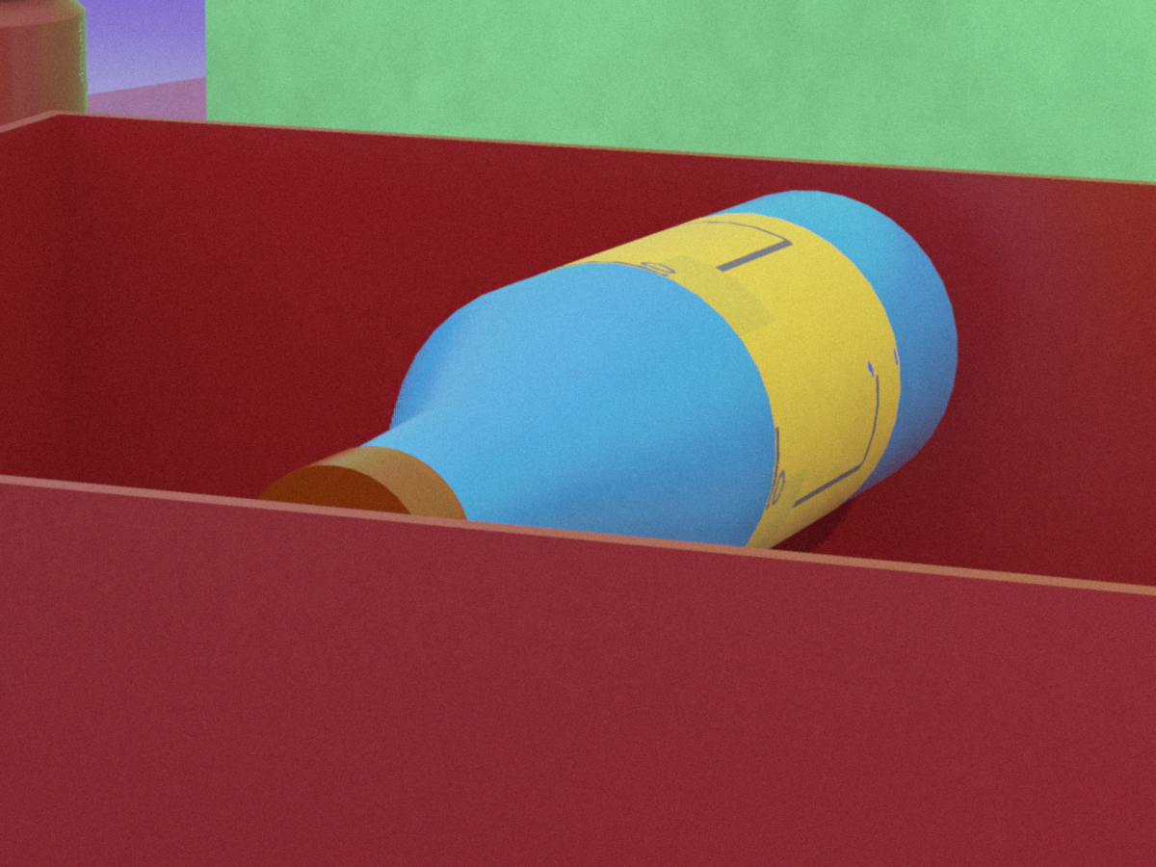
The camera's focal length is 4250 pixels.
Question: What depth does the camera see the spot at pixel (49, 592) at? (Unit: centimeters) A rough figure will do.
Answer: I'd estimate 58 centimeters.

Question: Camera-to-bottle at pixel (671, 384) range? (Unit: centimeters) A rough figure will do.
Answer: Close to 68 centimeters.

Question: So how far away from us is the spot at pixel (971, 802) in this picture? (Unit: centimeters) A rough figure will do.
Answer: About 54 centimeters from the camera.

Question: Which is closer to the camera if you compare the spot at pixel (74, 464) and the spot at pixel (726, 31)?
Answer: It looks like the spot at pixel (74, 464) is nearer.

